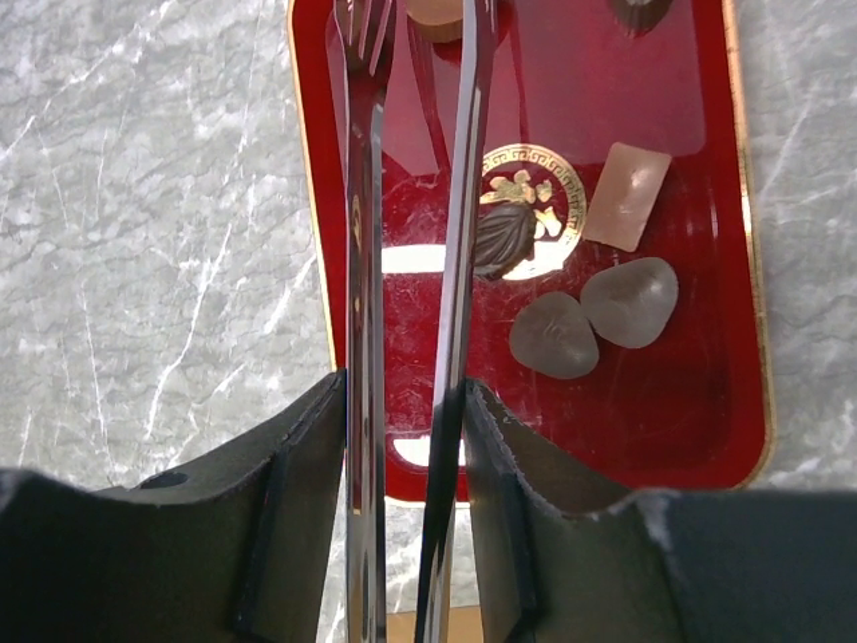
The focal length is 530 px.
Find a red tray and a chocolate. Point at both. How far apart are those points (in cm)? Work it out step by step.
Red tray: at (667, 414), depth ≈ 20.7 cm
Chocolate: at (552, 340), depth ≈ 19.8 cm
Offset in the image plane ≈ 5.7 cm
Depth offset = 20.7 − 19.8 = 0.9 cm
Distance = √(offset in the image plane² + depth offset²) = √(5.7² + 0.9²) = 5.8 cm
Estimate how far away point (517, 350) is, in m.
0.204
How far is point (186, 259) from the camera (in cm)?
27.7
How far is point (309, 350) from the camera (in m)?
0.258
